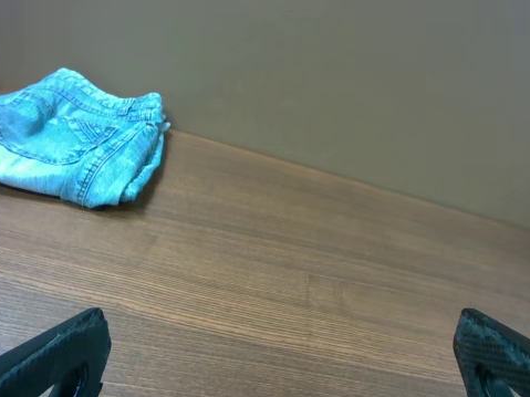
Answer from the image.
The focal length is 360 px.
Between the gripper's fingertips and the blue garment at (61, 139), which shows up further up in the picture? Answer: In the picture, the blue garment at (61, 139) appears further up.
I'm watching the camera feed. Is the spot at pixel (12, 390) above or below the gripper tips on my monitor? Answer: The spot at pixel (12, 390) appears below the gripper tips in the picture.
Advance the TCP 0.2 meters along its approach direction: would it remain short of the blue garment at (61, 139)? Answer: yes
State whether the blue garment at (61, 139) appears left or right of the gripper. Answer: The blue garment at (61, 139)? left.
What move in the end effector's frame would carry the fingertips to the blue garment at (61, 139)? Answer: Move the gripper 0.264 meters to the left, 0.049 meters down and 0.337 meters forward.
